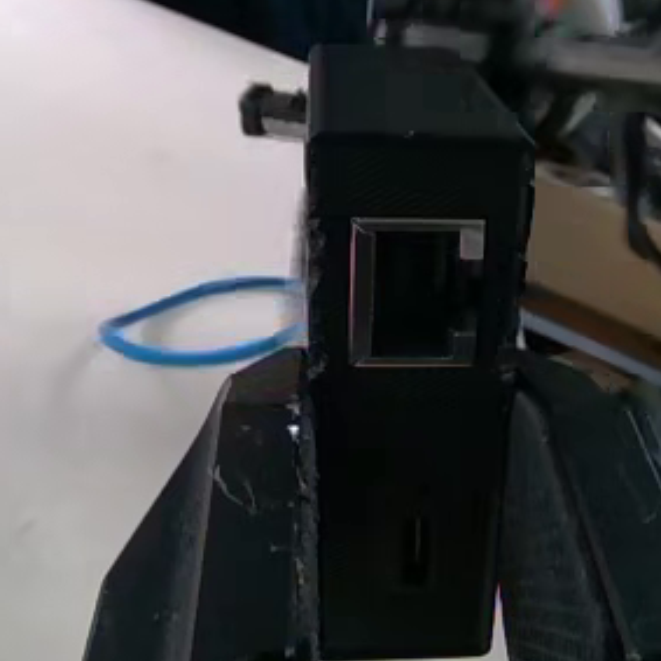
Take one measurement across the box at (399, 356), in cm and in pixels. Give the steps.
Real span ≈ 2.0 cm
Opposite edges: (309, 356), (512, 356)
Span in the image = 512 − 309 = 203 px
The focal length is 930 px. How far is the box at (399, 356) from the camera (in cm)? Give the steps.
Depth = focal length × real span / span in the image = 930 × 2.0 / 203 = 9.2 cm
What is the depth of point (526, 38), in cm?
23.1
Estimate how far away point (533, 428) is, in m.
0.083
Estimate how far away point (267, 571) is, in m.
0.064
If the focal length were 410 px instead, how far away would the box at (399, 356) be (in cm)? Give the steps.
Depth = focal length × real span / span in the image = 410 × 2.0 / 203 = 4.0 cm
